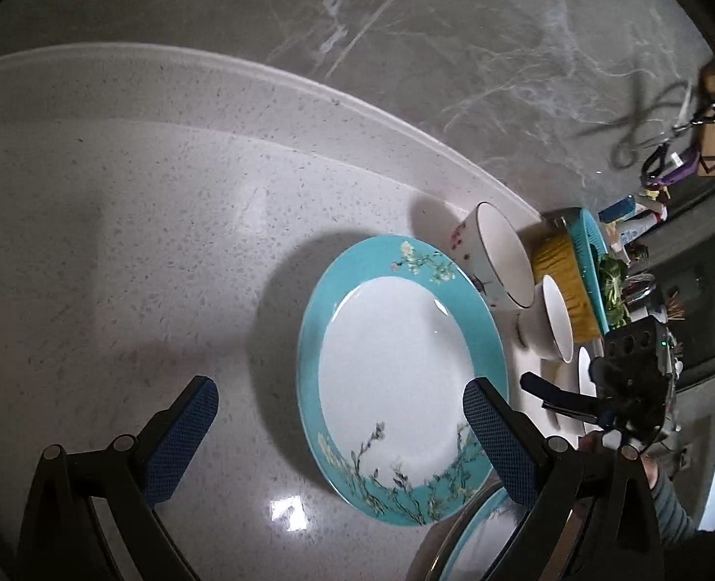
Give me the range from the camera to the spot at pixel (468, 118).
10.7 in
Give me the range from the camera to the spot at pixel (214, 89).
6.5 in
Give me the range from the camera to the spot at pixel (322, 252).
8.5 in
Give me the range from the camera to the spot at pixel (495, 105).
10.0 in
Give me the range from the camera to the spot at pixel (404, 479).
7.1 in
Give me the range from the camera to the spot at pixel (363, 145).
10.7 in
